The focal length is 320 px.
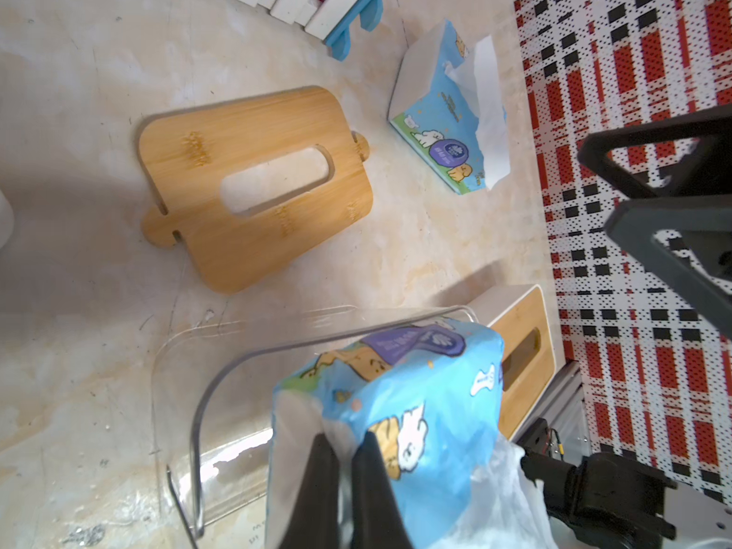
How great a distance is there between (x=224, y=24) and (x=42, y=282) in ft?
0.643

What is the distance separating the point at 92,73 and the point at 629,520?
1.829 ft

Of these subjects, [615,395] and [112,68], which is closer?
[112,68]

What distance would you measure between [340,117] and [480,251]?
0.257 metres

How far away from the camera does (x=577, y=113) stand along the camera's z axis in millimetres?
612

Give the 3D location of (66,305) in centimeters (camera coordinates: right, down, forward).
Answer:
(-15.4, 1.5, 15.0)

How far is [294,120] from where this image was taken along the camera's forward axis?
24.9 cm

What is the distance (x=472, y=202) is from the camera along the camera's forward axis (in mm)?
437

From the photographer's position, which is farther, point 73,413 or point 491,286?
point 491,286

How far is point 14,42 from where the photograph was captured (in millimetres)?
143

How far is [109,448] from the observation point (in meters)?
0.158

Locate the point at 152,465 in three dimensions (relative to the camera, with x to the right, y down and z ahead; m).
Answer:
(-0.121, 0.101, 0.171)

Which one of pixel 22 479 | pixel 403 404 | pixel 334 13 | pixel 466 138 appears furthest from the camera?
pixel 466 138

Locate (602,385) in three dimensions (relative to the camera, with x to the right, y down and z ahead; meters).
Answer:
(0.457, 0.202, 0.655)

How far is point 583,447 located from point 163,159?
0.803 metres

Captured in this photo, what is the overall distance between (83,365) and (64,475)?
50 millimetres

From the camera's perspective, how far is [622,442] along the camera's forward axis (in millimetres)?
648

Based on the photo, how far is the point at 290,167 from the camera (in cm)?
24.9

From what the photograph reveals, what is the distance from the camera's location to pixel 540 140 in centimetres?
66.0

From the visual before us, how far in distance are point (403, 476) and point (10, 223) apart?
0.645 feet

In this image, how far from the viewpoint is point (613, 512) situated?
0.345 meters

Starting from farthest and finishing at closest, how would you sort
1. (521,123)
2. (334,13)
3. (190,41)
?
(521,123), (334,13), (190,41)

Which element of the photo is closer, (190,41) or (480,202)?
(190,41)
